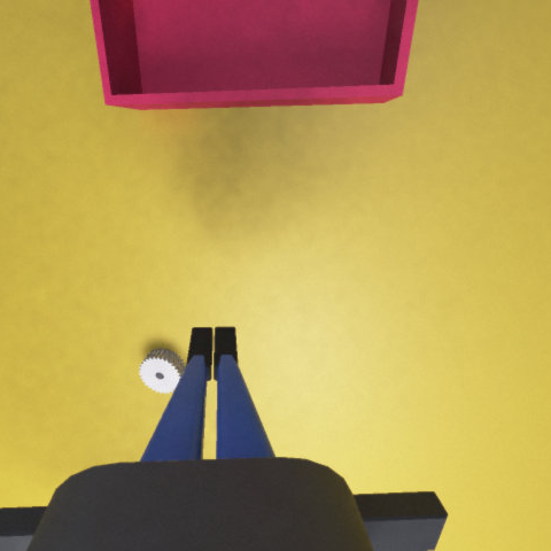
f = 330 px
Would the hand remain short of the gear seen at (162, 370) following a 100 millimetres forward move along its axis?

no

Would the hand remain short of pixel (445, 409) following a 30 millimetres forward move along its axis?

no

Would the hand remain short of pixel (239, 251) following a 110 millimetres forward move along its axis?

no

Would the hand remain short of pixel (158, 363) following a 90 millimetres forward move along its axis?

no

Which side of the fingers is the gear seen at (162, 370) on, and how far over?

3.7 centimetres to the left

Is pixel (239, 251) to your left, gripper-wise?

no

